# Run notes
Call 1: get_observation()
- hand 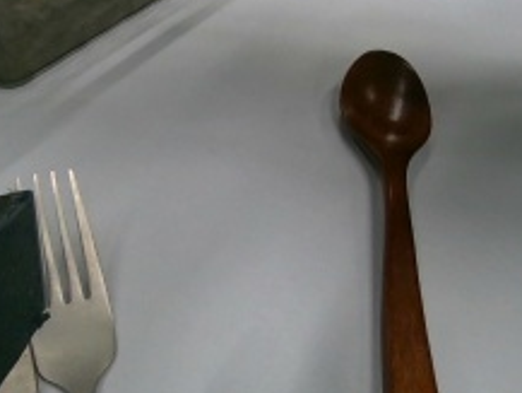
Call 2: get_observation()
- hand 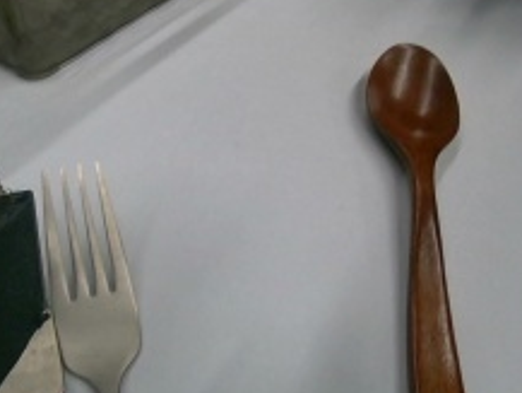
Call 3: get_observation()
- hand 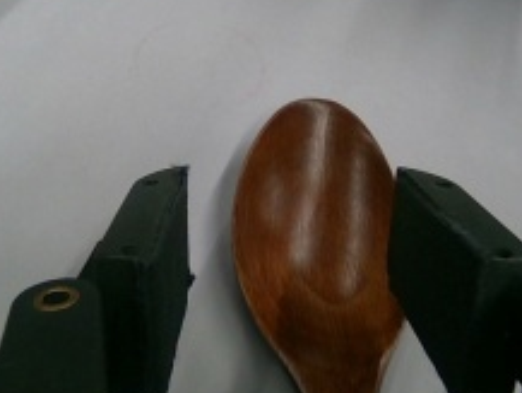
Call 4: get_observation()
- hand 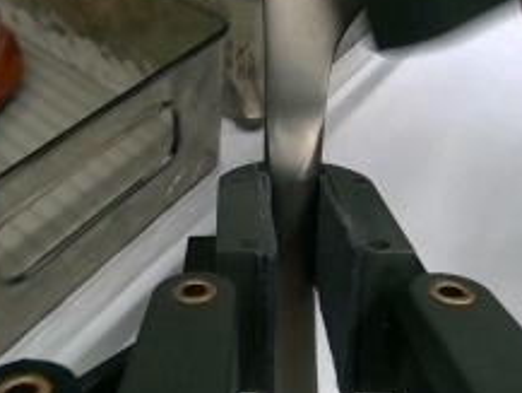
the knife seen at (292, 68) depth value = 3.7 in
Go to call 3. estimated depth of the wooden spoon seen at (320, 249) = 4.2 in
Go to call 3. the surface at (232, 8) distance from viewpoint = 6.9 in
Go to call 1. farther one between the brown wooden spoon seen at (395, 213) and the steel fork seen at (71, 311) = The brown wooden spoon
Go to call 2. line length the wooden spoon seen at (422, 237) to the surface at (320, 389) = 2.5 in
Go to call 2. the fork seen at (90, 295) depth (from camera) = 6.4 in
